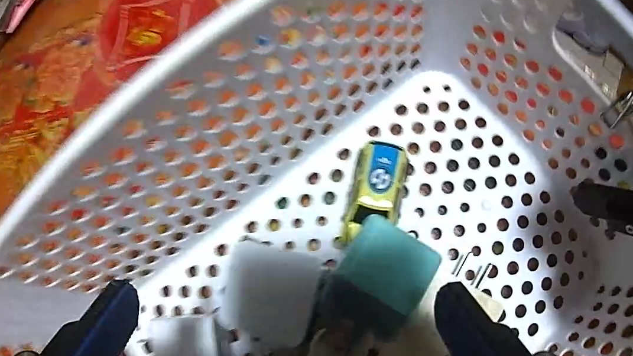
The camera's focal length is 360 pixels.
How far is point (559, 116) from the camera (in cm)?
15.4
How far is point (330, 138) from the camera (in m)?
0.232
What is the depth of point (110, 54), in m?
0.313
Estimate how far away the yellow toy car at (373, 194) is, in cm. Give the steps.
Actual size: about 3.0 cm
Opposite edges: (351, 190), (401, 201)
Size in pixels = sqrt((401 - 351)^2 + (201 - 190)^2) = 51 px
Distance from the camera = focal length * actual size / size in pixels = 360 * 3.0 / 51 = 21.2 cm
